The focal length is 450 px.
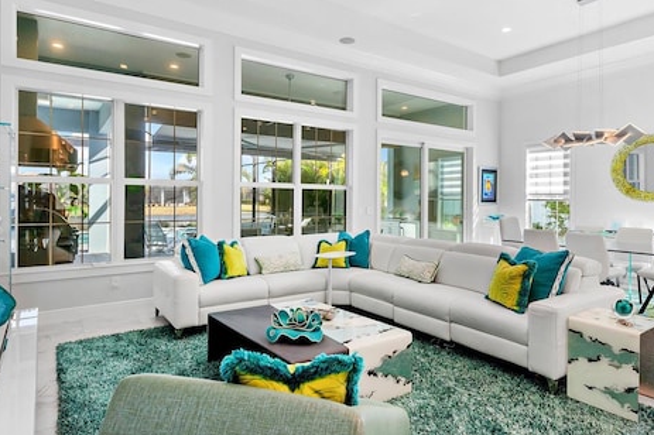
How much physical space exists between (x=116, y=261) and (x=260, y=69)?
2.86 metres

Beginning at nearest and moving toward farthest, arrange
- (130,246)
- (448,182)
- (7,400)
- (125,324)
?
(7,400) < (125,324) < (130,246) < (448,182)

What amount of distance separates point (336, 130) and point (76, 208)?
3376 mm

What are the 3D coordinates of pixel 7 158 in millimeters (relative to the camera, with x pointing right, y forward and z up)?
(-2490, 3687, 466)

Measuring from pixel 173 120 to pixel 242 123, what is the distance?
82 centimetres

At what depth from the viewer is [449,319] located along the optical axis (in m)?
3.48

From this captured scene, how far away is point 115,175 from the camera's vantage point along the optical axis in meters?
4.90

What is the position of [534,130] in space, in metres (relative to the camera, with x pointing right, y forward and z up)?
(3.70, 7.78, 1.55)

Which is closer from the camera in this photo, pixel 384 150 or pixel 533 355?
pixel 533 355

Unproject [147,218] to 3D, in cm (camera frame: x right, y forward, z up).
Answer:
(-199, 518, 0)

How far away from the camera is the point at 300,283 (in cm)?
454

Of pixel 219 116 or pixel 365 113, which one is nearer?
pixel 219 116

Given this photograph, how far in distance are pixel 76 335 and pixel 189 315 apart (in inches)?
38.7

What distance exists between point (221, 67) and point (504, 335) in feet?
14.0

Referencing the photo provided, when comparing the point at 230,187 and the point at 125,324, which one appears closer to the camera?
the point at 125,324

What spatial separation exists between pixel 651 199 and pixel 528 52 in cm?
283

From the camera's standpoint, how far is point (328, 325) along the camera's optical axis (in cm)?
307

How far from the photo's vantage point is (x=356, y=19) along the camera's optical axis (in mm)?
5605

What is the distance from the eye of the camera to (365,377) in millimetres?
2610

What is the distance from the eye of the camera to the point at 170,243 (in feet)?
17.4

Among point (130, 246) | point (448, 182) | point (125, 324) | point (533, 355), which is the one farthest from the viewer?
point (448, 182)

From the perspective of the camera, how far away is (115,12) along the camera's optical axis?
15.5 feet

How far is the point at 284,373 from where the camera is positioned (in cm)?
128
